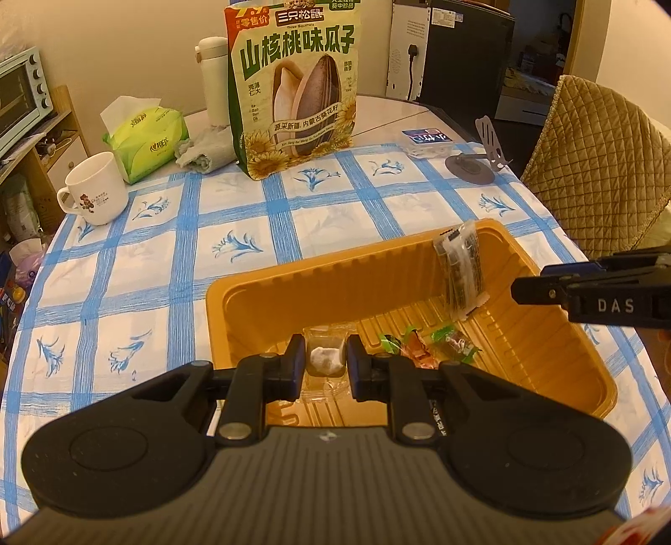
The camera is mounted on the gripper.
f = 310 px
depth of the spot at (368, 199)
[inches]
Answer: Roughly 15.8 inches from the viewpoint.
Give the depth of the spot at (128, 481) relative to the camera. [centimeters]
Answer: Somewhere near 3.8 centimeters.
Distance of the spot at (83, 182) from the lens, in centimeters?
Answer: Roughly 31.0 centimeters.
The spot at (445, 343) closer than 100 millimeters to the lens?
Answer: No
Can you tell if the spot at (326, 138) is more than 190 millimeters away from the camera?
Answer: Yes
